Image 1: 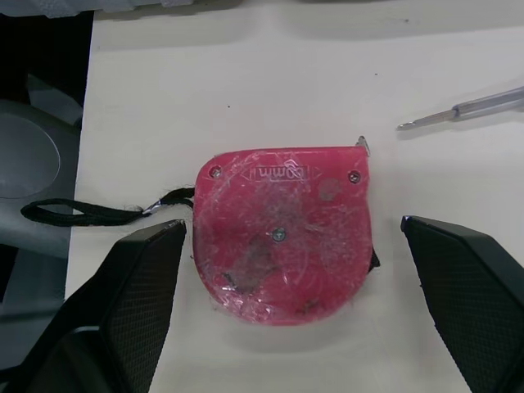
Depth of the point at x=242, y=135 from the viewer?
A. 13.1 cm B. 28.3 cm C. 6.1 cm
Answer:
A.
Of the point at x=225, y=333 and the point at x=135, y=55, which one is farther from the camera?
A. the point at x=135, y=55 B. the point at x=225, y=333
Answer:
A.
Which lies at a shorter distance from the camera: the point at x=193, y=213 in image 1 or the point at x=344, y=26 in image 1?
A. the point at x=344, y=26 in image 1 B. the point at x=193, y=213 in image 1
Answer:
B.
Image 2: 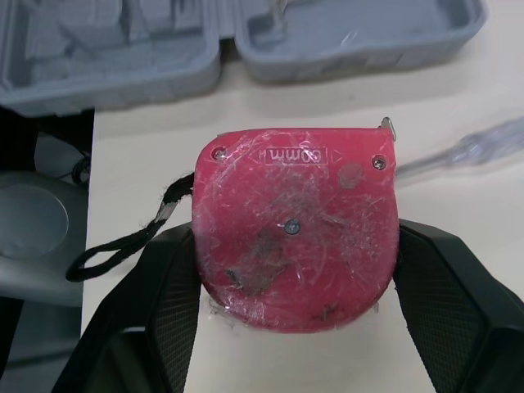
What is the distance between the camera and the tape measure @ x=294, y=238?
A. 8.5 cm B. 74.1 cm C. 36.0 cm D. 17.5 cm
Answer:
A.
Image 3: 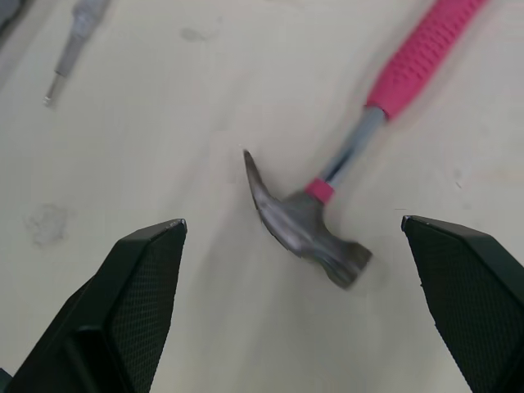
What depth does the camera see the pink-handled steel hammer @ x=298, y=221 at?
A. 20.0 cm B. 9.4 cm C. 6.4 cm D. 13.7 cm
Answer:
D.
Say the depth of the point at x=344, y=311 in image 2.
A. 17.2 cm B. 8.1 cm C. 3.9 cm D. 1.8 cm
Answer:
B.
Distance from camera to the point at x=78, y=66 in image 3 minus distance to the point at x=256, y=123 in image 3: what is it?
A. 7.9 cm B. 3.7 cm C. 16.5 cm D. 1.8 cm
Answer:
B.
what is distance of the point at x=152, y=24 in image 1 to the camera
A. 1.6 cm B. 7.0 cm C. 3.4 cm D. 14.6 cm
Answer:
D.
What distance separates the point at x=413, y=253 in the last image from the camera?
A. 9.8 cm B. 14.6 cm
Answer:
A.
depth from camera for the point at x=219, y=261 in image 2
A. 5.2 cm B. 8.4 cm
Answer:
B.
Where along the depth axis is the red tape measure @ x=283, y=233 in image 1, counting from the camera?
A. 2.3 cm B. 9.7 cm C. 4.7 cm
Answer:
B.
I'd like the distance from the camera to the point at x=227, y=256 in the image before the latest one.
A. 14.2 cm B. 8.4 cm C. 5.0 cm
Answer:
B.
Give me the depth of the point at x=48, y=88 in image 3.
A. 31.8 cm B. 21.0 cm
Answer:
B.
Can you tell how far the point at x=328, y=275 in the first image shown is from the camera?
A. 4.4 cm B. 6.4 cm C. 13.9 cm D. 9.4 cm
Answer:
D.
